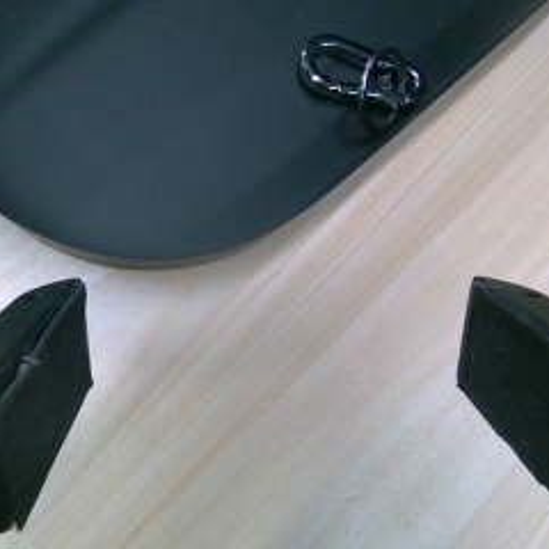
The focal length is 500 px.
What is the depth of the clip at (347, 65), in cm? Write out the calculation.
Physical span ~ 4.4 cm
Edges: (311, 41), (407, 106)
Span in pixels = sqrt((407 - 311)**2 + (106 - 41)**2) = 116 px
Depth = focal length * physical span / span in pixels = 500 * 4.4 / 116 = 19.0 cm
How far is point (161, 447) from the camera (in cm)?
16.7
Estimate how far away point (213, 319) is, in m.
0.174
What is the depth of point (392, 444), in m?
0.179
